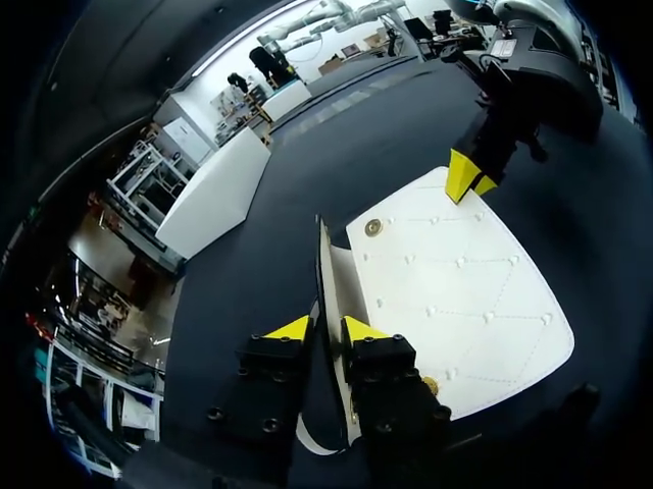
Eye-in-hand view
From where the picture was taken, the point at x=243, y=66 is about 353.9 cm away.
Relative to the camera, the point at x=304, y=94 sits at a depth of 124.5 cm.
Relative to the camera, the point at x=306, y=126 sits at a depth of 74.5 cm.
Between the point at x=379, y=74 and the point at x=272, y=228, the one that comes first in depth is the point at x=272, y=228.
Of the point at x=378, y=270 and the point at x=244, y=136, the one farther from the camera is the point at x=244, y=136.
